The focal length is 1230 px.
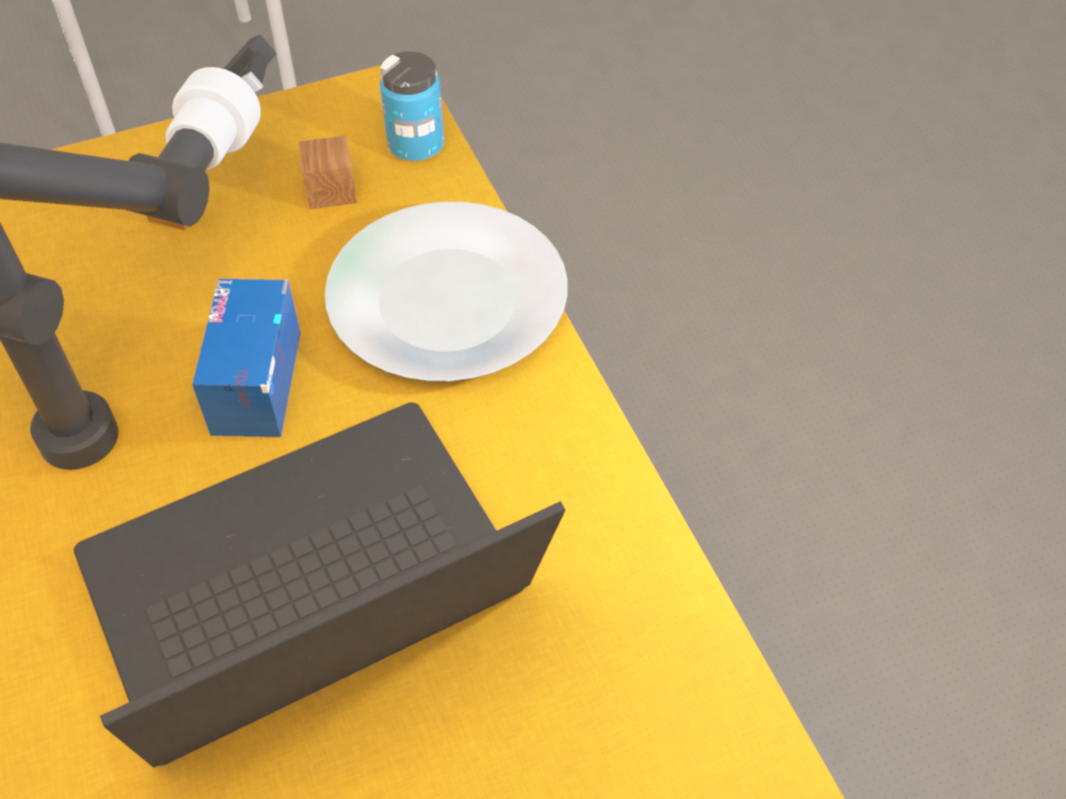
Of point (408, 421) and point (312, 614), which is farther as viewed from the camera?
point (408, 421)

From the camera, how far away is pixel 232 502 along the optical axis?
3.713 ft

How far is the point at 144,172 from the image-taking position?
1104 mm

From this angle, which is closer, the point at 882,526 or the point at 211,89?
the point at 211,89

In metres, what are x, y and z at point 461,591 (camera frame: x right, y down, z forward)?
(-0.056, 0.150, 0.965)

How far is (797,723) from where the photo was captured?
3.323 feet

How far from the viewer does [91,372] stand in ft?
4.07

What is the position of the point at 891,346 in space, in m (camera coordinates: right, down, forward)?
(0.655, -0.097, 2.256)

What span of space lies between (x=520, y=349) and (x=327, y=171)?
1.017 feet

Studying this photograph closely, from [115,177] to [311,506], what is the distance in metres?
0.34

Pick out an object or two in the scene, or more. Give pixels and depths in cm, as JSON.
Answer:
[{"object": "plate", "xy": [446, 291], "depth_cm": 130.0}, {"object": "block", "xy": [327, 172], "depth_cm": 134.5}]

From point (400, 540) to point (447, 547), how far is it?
4.3cm

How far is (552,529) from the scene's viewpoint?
3.045 feet

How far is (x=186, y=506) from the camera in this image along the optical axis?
112.9 centimetres

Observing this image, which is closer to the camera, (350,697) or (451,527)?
(350,697)

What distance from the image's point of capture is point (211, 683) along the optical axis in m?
0.83

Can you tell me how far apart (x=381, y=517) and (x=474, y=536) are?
0.287 ft

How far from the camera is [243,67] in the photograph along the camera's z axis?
129.8 centimetres
